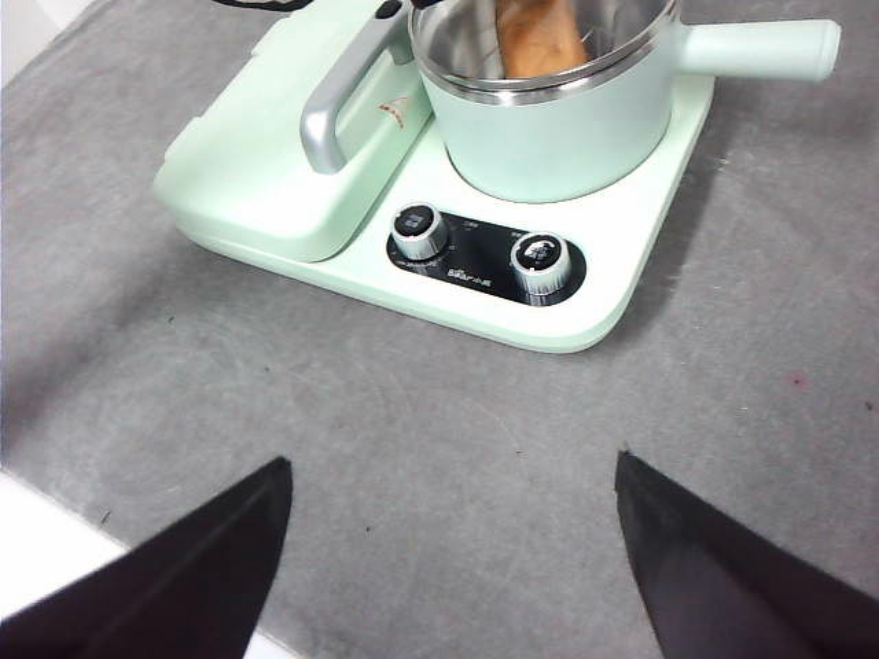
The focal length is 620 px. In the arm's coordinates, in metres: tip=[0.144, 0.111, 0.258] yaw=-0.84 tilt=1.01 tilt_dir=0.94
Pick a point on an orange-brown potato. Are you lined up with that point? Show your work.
Orange-brown potato: at (543, 35)
Spot straight below the gripper: (594, 649)
Offset right in the image ≈ 0.024 m (as if seen from straight overhead; perspective puts the point's pixel left of the landing spot)
Offset up in the image ≈ 0.298 m
Image right, in the arm's axes = (cos(yaw), sin(yaw)) = (cos(-0.84), sin(-0.84)) = (0.667, -0.745)
Image up, in the arm's axes = (-sin(yaw), cos(yaw)) = (0.745, 0.667)
Move = offset right × image right + offset up × image up = 0.024 × (0.667, -0.745) + 0.298 × (0.745, 0.667) = (0.238, 0.181) m
New position = tip + move = (0.144, 0.111) + (0.238, 0.181) = (0.382, 0.292) m
Distance to move = √(0.238² + 0.181²) = 0.299 m
Lined up (within 0.02 m)? 0.299 ≥ 0.02, so no
